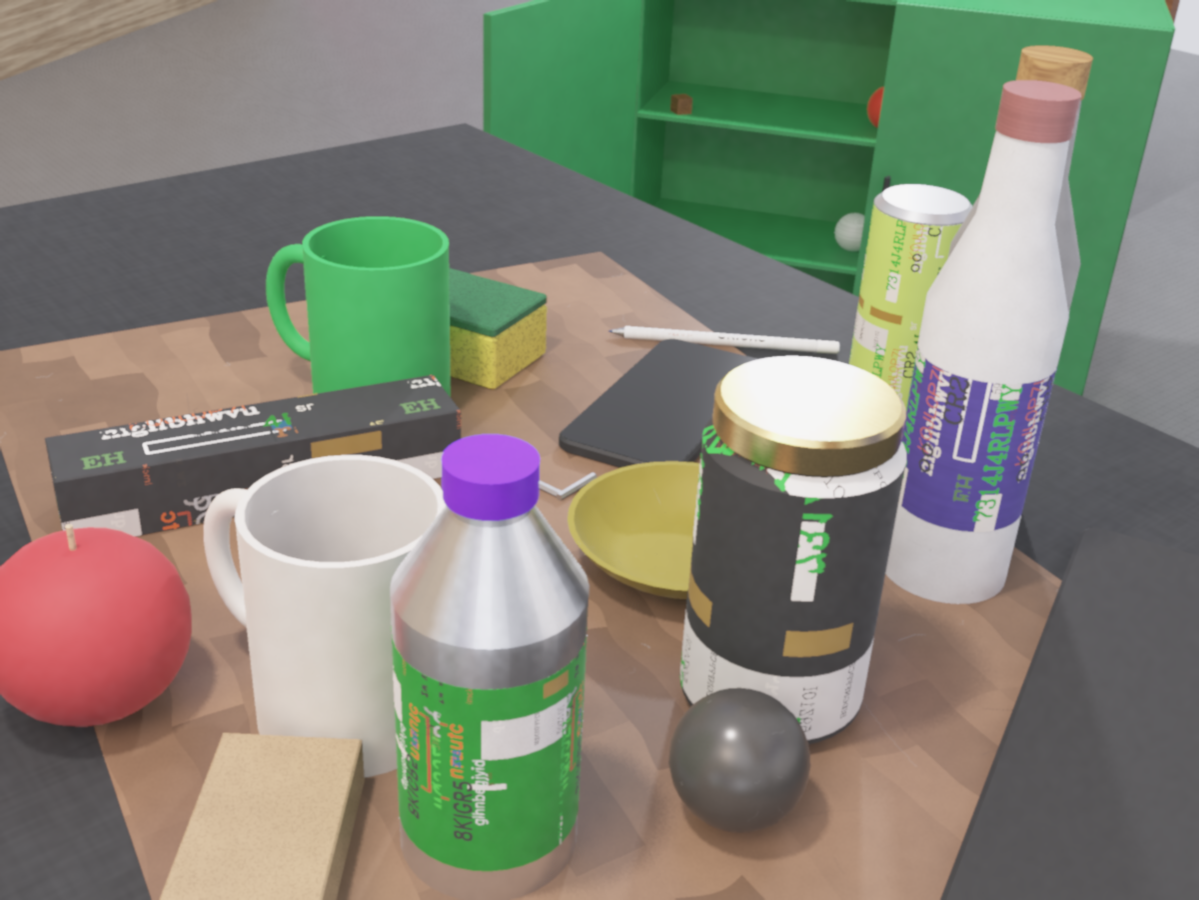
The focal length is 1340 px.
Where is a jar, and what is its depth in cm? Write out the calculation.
Position in the image: (793, 536)
Endpoints: (694, 528), (886, 564)
Apparent size = sqrt((886 - 694)^2 + (564 - 528)^2) = 195 px
True size ≈ 7.2 cm
Distance = focal length * true size / apparent size = 1340 * 7.2 / 195 = 49.5 cm
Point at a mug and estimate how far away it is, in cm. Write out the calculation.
Position in the image: (318, 605)
Endpoints: (283, 735), (335, 456)
Apparent size = sqrt((335 - 283)^2 + (735 - 456)^2) = 284 px
True size ≈ 10.8 cm
Distance = focal length * true size / apparent size = 1340 * 10.8 / 284 = 51.0 cm
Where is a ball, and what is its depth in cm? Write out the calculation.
Position in the image: (739, 760)
Endpoints: (739, 688), (739, 832)
Apparent size = 832 - 688 = 144 px
True size ≈ 5.0 cm
Distance = focal length * true size / apparent size = 1340 * 5.0 / 144 = 46.5 cm
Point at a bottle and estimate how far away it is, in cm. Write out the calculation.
Position in the image: (986, 362)
Endpoints: (929, 598), (1050, 82)
Apparent size = sqrt((1050 - 929)^2 + (598 - 82)^2) = 530 px
True size ≈ 23.5 cm
Distance = focal length * true size / apparent size = 1340 * 23.5 / 530 = 59.4 cm
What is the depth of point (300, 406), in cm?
68.1
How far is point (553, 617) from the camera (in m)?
0.414
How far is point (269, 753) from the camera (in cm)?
48.8
